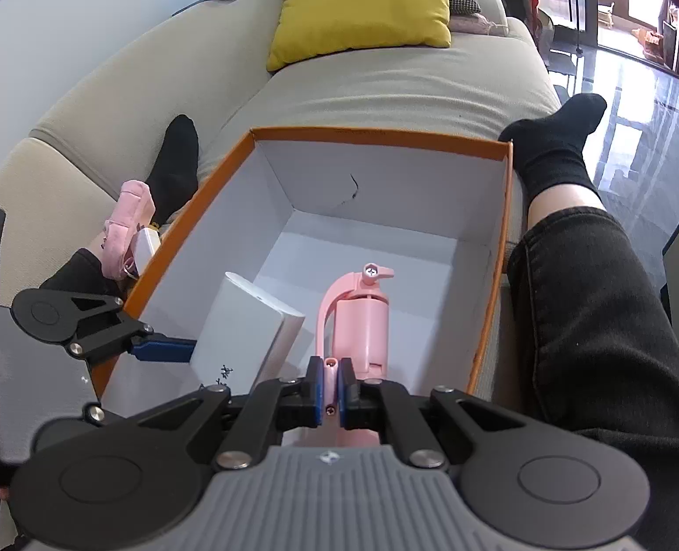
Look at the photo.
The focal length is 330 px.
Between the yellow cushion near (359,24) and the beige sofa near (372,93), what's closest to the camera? The nearer one is the beige sofa.
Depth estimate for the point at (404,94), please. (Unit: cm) About 42.3cm from the camera.
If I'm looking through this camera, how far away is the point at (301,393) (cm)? I'd estimate 9.5cm.
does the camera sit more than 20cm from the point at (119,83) Yes.
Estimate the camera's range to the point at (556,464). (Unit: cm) The point at (556,464) sits about 4.5cm away.
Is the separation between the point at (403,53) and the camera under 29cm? No.
